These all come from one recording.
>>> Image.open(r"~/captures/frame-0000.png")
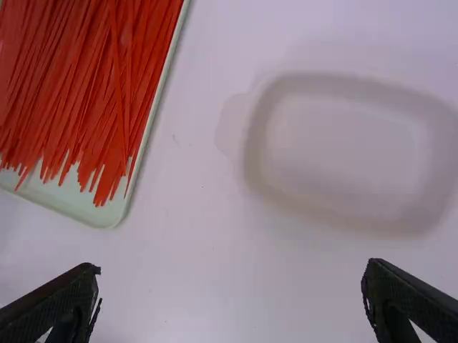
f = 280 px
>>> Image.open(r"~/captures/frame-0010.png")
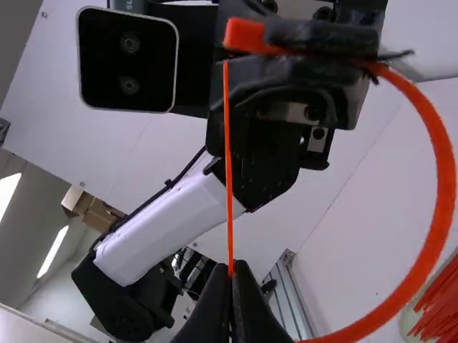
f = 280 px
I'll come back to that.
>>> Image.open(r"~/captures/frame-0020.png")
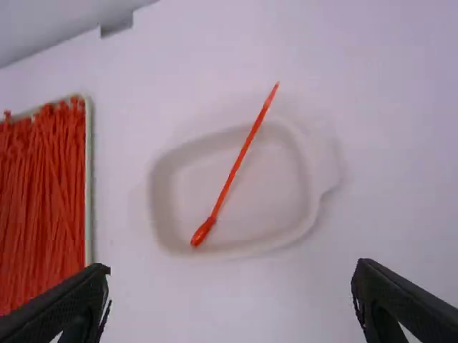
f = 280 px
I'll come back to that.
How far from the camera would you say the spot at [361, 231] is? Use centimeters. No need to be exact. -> approx. 29 centimeters
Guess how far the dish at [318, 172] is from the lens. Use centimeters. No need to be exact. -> approx. 28 centimeters
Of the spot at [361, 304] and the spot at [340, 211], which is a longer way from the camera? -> the spot at [340, 211]
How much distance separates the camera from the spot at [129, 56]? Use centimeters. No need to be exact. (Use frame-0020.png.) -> approx. 45 centimeters
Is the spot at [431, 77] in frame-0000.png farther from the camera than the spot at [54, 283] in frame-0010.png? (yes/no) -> no
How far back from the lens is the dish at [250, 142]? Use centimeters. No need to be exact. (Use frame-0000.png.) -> approx. 30 centimeters
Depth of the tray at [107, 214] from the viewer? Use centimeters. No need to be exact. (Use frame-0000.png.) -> approx. 34 centimeters
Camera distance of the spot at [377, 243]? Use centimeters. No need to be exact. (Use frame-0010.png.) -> approx. 60 centimeters
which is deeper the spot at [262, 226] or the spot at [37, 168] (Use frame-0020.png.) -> the spot at [37, 168]
